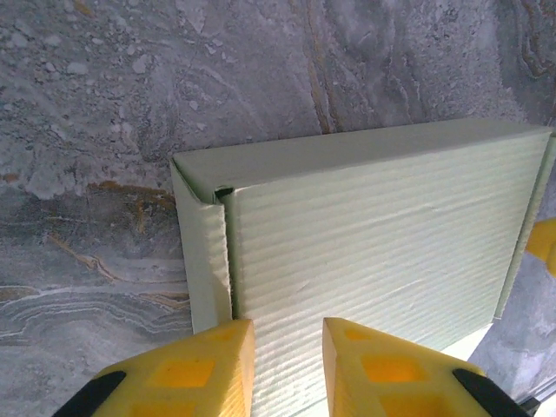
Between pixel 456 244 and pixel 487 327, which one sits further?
pixel 487 327

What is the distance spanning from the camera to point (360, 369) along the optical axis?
0.064 metres

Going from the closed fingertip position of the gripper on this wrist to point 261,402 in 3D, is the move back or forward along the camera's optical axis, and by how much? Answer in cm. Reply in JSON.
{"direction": "forward", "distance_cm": 2.0}

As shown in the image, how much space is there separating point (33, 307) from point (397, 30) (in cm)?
16.1

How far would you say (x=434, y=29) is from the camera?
5.57 inches

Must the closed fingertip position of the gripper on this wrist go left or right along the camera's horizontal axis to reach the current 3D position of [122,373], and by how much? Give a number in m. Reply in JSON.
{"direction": "left", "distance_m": 0.031}

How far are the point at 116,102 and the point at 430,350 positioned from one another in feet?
0.330

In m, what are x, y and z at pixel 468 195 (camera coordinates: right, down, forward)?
(0.069, -0.005, 0.125)

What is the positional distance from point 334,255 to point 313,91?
0.061 m

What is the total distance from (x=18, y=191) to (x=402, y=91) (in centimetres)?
14.2

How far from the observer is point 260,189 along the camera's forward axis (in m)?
0.081

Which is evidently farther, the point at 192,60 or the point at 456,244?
the point at 456,244

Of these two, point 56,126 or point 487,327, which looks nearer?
point 56,126

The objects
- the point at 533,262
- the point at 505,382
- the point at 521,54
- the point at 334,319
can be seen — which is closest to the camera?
the point at 334,319

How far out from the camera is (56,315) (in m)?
0.109

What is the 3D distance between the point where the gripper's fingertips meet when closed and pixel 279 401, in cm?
4.1

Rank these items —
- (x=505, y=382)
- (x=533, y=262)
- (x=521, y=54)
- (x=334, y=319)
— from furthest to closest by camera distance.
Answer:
(x=505, y=382)
(x=533, y=262)
(x=521, y=54)
(x=334, y=319)

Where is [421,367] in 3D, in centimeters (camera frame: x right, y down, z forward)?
(2.6, 3.0, 6.4)

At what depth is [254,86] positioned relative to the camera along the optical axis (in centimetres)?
11.3

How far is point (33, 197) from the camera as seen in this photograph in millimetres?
94

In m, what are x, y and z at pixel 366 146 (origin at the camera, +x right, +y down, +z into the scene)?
(0.028, -0.021, 0.114)

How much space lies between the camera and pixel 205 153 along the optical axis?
0.107m

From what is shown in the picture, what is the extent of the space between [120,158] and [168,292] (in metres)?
0.053

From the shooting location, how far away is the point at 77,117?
9.2cm

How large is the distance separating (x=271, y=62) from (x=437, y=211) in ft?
0.252

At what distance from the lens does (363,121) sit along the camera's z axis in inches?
5.55

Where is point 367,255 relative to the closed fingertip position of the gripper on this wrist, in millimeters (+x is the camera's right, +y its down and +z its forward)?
(26, -20, 17)
